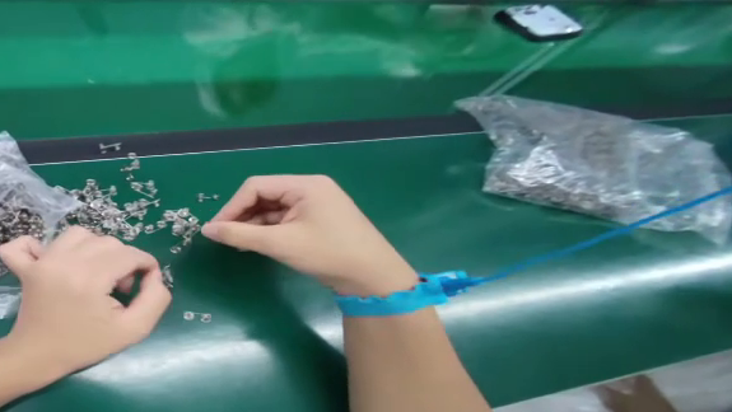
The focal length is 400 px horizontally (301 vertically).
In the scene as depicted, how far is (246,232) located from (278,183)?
0.147 feet

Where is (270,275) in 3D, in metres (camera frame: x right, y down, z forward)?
(-0.071, 0.078, 0.393)

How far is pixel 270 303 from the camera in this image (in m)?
0.367

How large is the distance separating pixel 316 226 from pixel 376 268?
0.160 ft

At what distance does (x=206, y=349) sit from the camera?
0.280 meters

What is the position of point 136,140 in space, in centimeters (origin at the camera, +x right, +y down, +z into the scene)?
(-36.2, -18.1, 69.5)

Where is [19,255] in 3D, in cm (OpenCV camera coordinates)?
(-19.6, 2.8, 19.5)

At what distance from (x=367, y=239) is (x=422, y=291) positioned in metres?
0.050

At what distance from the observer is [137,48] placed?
0.927 m

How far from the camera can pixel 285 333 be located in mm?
358

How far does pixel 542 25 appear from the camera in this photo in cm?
91.9

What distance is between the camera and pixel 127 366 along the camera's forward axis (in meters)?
0.225

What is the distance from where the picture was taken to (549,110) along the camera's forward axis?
71.5cm

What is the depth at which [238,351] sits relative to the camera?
0.984 ft

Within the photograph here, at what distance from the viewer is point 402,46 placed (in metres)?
1.544
